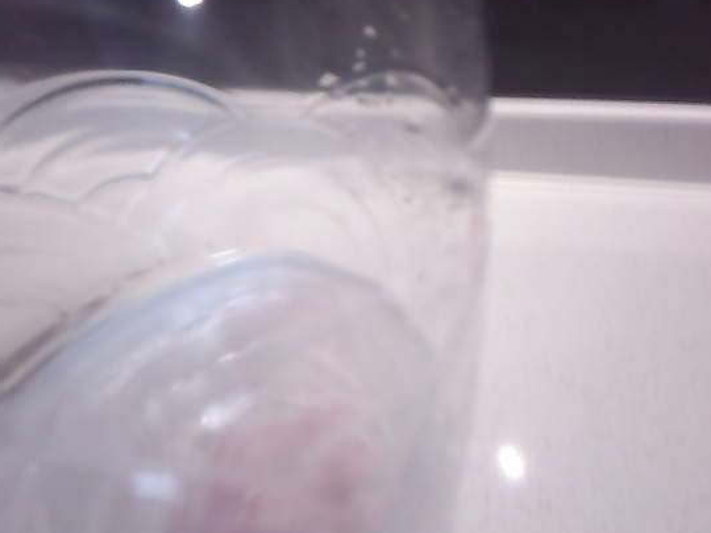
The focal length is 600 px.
what is distance of the spot at pixel (652, 348) to the camera
A. 6 in
B. 12 in
Answer: B
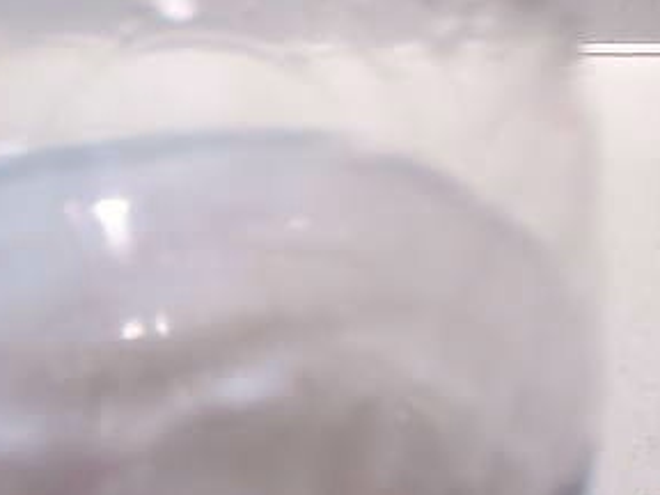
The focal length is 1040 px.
what is distance of the spot at pixel (654, 415) to the camera
A. 10 in
B. 18 in
Answer: A
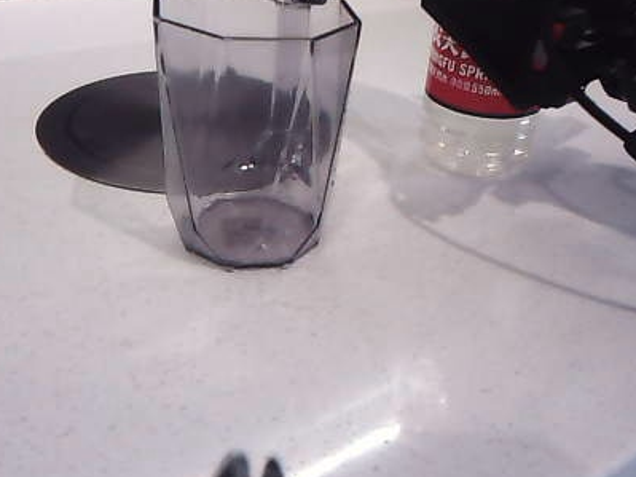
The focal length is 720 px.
what is distance of the mug seen at (255, 122) to the camera
A. 19 in
B. 62 in
C. 11 in
D. 34 in
Answer: C
